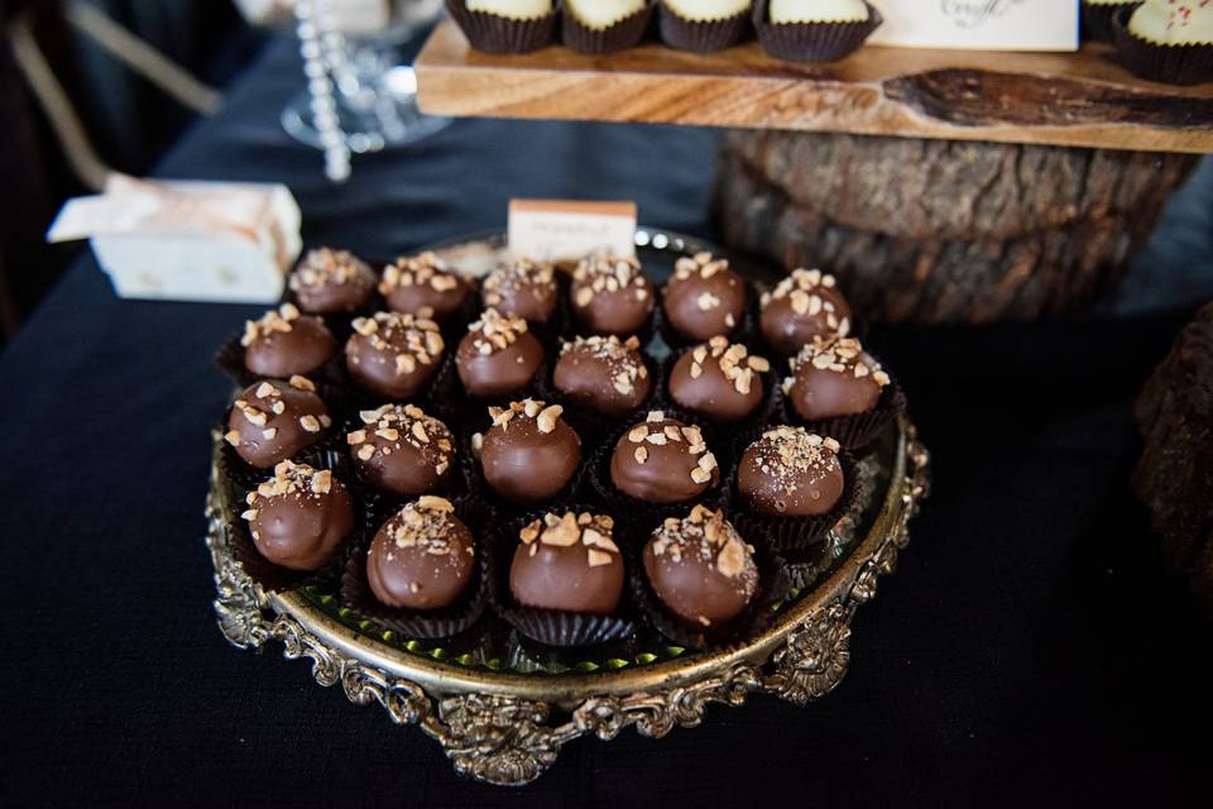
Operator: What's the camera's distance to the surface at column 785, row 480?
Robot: 356 millimeters
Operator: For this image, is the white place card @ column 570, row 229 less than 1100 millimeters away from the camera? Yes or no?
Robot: yes
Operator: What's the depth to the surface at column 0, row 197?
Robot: 690 millimeters
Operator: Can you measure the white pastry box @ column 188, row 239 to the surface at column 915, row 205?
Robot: 291 millimeters
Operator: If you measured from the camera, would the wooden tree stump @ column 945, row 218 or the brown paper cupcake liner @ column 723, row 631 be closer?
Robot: the brown paper cupcake liner
